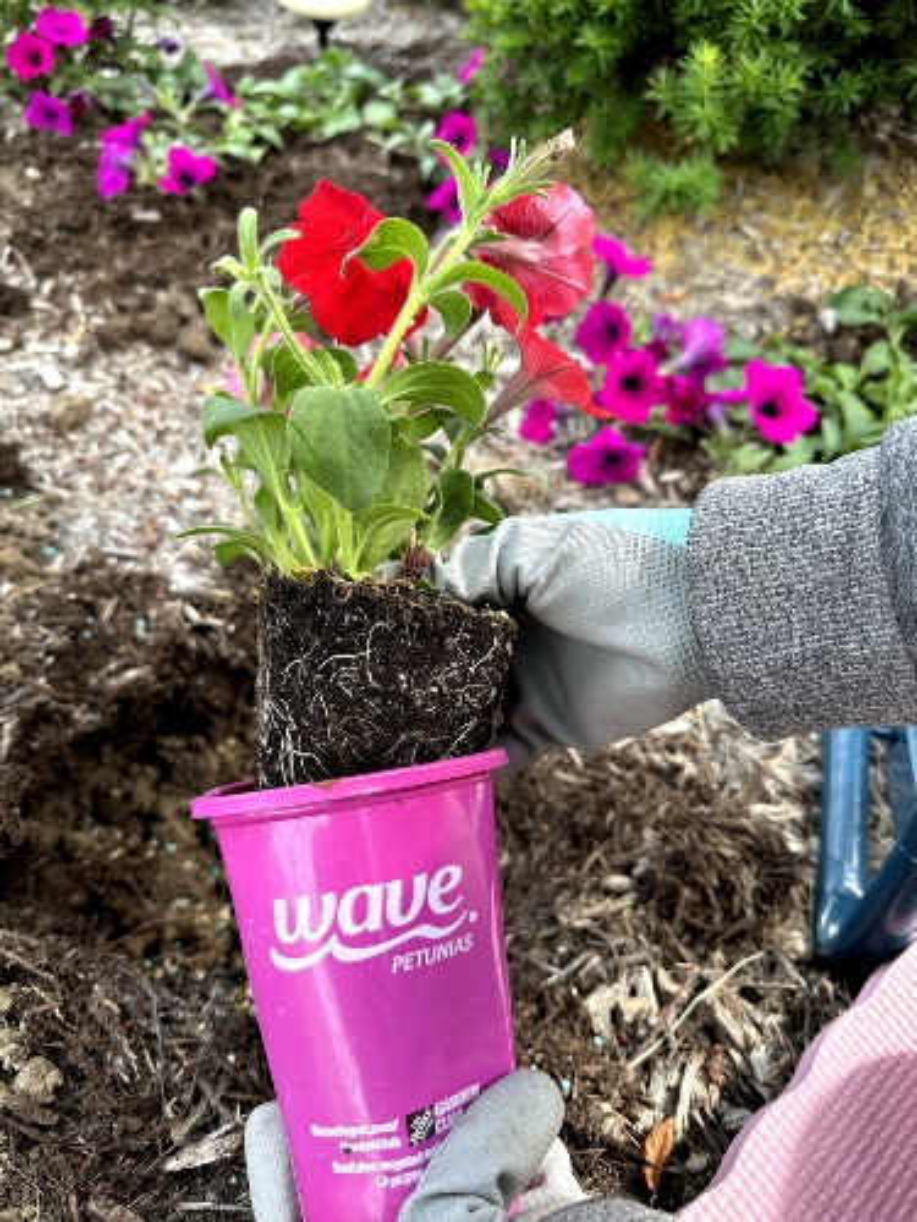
Input: what is distance of the green leaf at (341, 443) to the camera
[A] 15 in [B] 24 in [C] 38 in
Output: B
Input: what is distance of the gray gardening glove at (588, 621) to the camera
[A] 28 in [B] 67 in [C] 44 in
Output: A
Input: what is distance of the red petunia flower at (333, 282) to the camera
[A] 12 in [B] 39 in [C] 27 in [D] 18 in
Output: C
Input: what is distance of the surface at (778, 595) to the camera
[A] 27 in [B] 77 in [C] 39 in [D] 55 in
Output: A
Input: what is distance of the surface at (8, 582) to the camera
[A] 36 in [B] 57 in
Output: A
